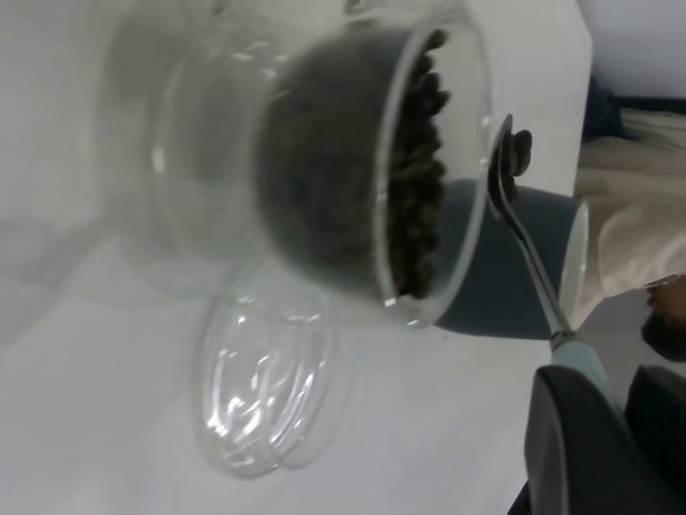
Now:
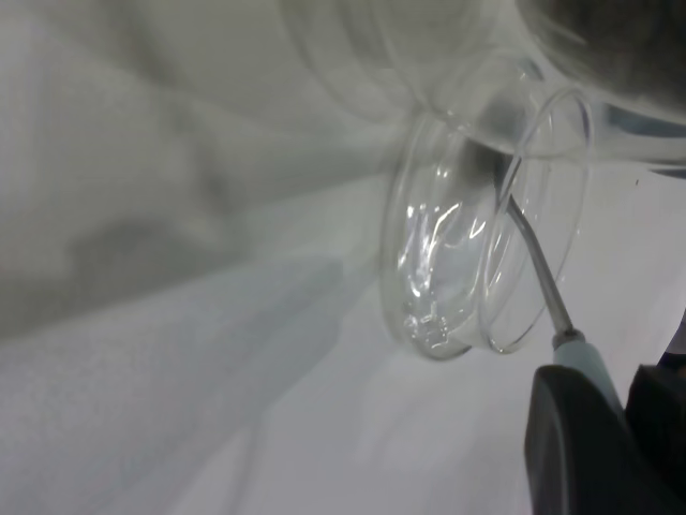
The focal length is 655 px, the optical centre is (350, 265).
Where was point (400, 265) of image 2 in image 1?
[213, 404]
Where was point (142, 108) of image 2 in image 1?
[8, 299]
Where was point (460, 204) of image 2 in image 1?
[266, 356]
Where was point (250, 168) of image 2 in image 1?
[84, 334]
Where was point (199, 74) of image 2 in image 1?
[50, 276]
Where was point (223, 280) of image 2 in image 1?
[60, 412]
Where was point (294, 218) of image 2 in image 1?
[118, 367]
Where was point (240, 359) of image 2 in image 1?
[71, 473]
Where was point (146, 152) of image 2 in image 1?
[9, 326]
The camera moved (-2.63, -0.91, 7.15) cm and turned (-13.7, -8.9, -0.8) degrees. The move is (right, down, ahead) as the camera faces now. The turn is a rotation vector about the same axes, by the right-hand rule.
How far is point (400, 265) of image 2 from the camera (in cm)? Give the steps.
Match in image 1: (213, 404)
Lens distortion: small
Corrected for the turn = (213, 404) rotated by (13.7, 8.9, 0.8) degrees = (318, 243)
Disparity in x = 318 - 400 = -82 px
Pixels from centre = 318 - 350 = -32 px
Depth = (focal length × move right - pixels from centre × move ahead) / disparity = (655 × (-2.63) - (-32) × 7.15) / (-82) = (-1722.65 - (-228.8)) / (-82) = -1493.85 / (-82) = 18.2 cm
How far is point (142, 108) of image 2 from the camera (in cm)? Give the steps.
Match in image 1: (8, 299)
Lens distortion: small
Corrected for the turn = (8, 299) rotated by (13.7, 8.9, 0.8) degrees = (125, 140)
Disparity in y = 140 - 108 = 32 px
Pixels from centre = 140 - 265 = -125 px
Depth = (focal length × move down - pixels from centre × move ahead) / disparity = (655 × (-0.91) - (-125) × 7.15) / 32 = (-596.05 - (-893.75)) / 32 = 297.7 / 32 = 9.3 cm
